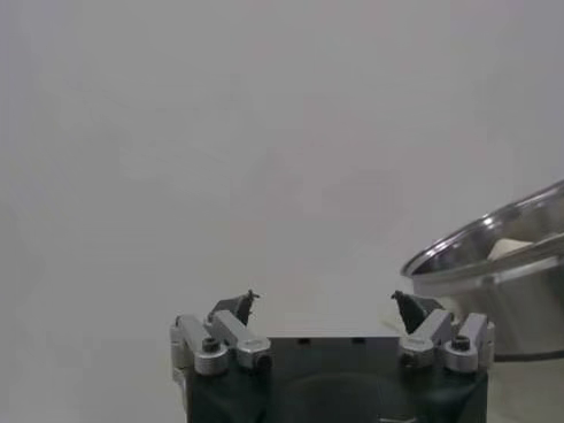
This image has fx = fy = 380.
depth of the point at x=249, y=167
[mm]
664 mm
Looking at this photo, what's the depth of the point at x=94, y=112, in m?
0.670 m
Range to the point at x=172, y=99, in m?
0.673 m
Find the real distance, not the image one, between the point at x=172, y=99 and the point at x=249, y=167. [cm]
18.0 cm
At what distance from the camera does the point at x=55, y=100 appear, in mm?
671 mm
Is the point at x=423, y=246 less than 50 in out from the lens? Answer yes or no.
yes
